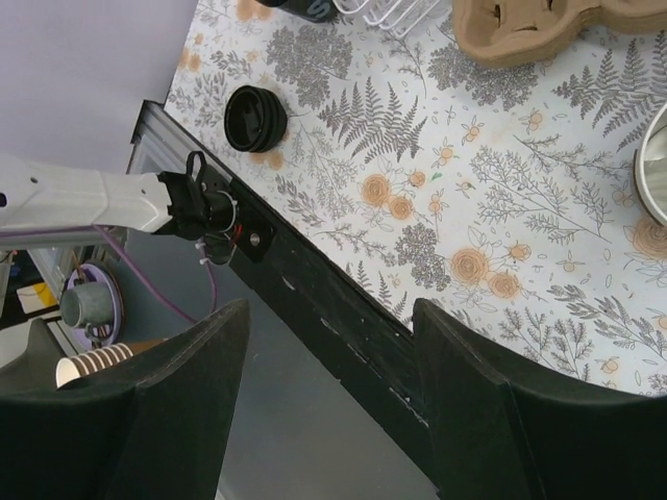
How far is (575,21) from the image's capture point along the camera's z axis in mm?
324

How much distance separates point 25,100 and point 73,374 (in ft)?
1.454

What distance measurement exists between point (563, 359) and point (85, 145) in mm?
835

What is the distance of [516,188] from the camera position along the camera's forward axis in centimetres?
41.9

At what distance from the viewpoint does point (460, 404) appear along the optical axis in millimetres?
93

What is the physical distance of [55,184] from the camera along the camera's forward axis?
418 mm

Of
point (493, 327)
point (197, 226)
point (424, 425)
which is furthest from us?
point (197, 226)

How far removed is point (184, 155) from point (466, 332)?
72.4cm

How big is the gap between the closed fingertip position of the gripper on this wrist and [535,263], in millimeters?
337

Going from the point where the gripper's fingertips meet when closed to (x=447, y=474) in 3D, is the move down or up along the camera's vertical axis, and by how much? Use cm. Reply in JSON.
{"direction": "down", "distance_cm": 3.7}

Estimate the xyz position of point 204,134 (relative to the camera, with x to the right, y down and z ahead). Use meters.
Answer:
(-0.220, -0.204, 0.695)

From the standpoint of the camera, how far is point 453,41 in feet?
1.456

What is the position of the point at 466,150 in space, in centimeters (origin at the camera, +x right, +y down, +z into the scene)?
(14.5, -11.4, 44.6)

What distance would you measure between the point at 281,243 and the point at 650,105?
45.4 centimetres

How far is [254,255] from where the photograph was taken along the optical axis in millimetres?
643

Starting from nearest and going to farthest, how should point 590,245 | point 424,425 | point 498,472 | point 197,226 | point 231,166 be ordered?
point 498,472
point 590,245
point 424,425
point 197,226
point 231,166

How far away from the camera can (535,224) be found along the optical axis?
0.412 meters

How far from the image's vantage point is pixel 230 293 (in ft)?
2.250

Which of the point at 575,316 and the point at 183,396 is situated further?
the point at 575,316

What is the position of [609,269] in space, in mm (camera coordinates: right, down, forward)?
(257, 14, 379)

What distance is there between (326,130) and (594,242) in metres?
0.342

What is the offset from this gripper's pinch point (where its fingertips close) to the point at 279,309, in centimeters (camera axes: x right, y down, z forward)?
(-8.1, 6.5, 47.7)

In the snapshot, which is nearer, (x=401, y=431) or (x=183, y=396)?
(x=183, y=396)

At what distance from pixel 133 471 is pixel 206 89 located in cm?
71.6

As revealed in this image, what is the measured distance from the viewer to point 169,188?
546mm

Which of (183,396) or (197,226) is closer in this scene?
(183,396)

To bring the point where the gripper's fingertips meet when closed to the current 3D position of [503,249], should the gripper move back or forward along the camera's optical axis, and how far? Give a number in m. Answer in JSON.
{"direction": "forward", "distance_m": 0.282}
